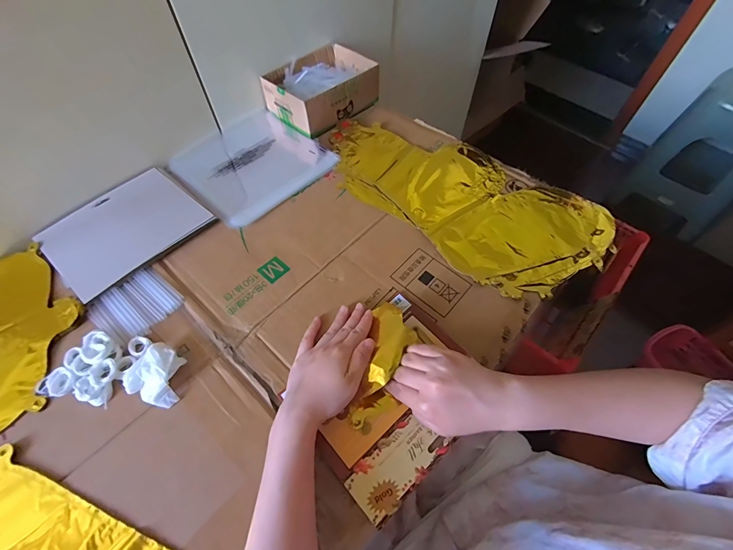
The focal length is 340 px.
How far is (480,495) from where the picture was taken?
440 mm

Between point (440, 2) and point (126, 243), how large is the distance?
1214 millimetres

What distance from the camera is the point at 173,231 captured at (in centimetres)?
50.3

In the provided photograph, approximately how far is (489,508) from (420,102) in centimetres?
138.8

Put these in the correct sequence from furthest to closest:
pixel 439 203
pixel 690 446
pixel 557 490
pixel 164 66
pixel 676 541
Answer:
pixel 164 66 > pixel 439 203 > pixel 557 490 > pixel 690 446 > pixel 676 541

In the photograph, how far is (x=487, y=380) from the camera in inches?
12.99

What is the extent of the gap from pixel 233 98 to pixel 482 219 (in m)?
0.511

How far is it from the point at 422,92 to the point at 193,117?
100.5 cm

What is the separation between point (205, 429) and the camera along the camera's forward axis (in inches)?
14.10

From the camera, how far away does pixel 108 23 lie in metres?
0.555

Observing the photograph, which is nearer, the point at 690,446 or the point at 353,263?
the point at 690,446

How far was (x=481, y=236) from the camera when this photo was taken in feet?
1.671

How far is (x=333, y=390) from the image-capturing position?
330 mm

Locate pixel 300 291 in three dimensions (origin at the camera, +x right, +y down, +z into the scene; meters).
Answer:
(-0.087, 0.022, 0.453)

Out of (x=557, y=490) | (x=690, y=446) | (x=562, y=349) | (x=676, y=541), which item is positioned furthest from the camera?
(x=562, y=349)

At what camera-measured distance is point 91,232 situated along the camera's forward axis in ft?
1.619

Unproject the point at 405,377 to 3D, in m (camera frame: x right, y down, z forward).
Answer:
(0.041, 0.106, 0.354)

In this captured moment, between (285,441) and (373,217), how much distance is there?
0.330 m

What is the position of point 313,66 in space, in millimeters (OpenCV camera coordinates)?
(-105, -412, 678)

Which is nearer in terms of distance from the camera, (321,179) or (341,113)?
(321,179)

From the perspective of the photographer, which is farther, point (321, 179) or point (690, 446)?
point (321, 179)

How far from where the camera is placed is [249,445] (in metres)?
0.353

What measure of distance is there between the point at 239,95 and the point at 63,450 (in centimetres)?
60.5
